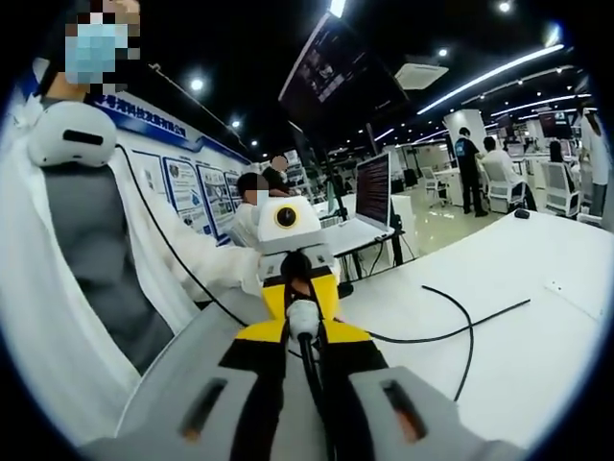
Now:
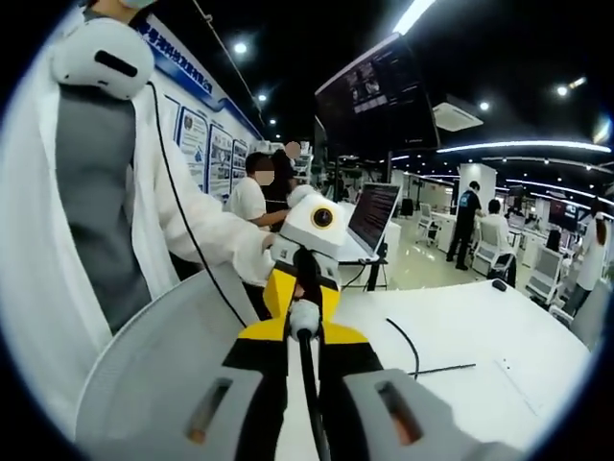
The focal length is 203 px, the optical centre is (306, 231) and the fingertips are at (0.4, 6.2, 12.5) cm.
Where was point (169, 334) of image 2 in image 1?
[196, 362]
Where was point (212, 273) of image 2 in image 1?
[221, 303]
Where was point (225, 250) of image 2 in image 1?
[232, 280]
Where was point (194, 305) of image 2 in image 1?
[220, 331]
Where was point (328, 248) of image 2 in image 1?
[312, 237]
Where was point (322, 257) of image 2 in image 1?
[311, 249]
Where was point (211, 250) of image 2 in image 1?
[218, 284]
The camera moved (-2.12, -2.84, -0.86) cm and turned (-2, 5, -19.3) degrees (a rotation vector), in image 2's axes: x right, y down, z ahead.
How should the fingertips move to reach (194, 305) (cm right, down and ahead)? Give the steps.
Match in image 1: (220, 331)
Lens distortion: noticeable, but triangulation still works here
With the camera's turn undone = (220, 331) rotated by (2, -5, 19.3) degrees = (171, 289)
Shift in x = 171 − 194 = -23 px
Pixels from centre = 171 − 306 = -135 px
Depth = (focal length × move right − pixels from centre × move ahead) ÷ shift = (203 × (-2.12) − (-135) × (-0.86)) ÷ (-23) = (-430.36 − 116.1) ÷ (-23) = -546.46 ÷ (-23) = 23.8 cm
Right of the camera ≈ -15.8 cm
Down from the camera ≈ 10.3 cm
Offset = (right, down, depth) − fingertips = (-15.8, 10.3, 23.8) − (0.4, 6.2, 12.5) = (-16.2, 4.1, 11.3) cm
Between the fingers? no
